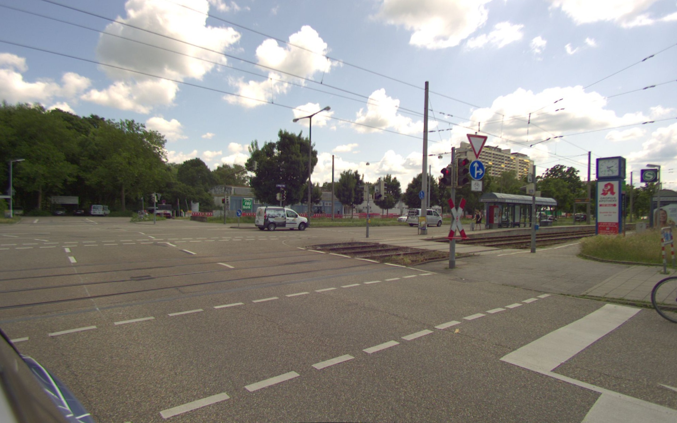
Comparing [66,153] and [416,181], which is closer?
[66,153]

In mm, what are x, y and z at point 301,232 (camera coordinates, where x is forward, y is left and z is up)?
(24745, 2222, -1490)

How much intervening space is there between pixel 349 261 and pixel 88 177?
65.3 meters

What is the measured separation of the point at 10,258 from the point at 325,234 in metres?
15.5

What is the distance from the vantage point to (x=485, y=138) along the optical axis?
10719 millimetres

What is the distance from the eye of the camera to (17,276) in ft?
25.3

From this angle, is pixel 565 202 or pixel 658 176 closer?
pixel 658 176

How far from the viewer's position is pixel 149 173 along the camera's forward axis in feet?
205

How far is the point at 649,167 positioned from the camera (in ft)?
65.8

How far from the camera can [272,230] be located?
25.6 meters

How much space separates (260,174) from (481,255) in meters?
36.4

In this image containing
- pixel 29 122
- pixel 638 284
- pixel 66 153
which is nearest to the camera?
pixel 638 284

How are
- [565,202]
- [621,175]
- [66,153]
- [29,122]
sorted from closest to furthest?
[621,175] < [565,202] < [29,122] < [66,153]

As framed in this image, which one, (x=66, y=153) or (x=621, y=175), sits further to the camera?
(x=66, y=153)

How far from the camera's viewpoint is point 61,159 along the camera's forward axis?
56.1 metres

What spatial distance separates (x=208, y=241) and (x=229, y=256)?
5.33 metres

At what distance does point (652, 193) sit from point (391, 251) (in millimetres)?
19869

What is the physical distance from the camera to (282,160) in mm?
46172

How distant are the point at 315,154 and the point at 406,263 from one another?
127 feet

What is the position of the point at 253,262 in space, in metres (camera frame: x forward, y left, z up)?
(10.47, 2.38, -1.49)

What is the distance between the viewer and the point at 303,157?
1804 inches

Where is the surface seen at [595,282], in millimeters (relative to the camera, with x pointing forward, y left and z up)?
(7850, -5850, -1565)

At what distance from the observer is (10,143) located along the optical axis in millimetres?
57361
